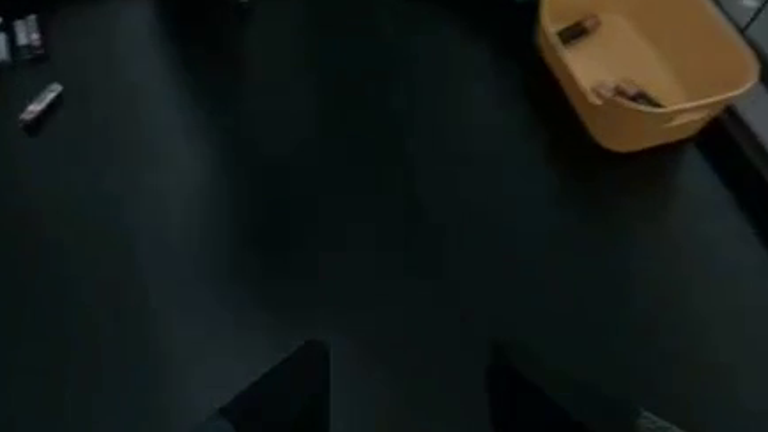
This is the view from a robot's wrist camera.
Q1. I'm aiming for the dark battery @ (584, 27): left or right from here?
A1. Right, as far as I can tell.

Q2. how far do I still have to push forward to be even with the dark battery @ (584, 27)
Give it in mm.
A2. It's 406 millimetres.

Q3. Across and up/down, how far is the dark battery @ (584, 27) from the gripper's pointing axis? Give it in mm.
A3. You'd move 179 millimetres to the right and 70 millimetres up.

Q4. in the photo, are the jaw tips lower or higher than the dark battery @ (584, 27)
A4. In the photo, the jaw tips appear lower than the dark battery @ (584, 27).

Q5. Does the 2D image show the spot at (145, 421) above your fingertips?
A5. No.

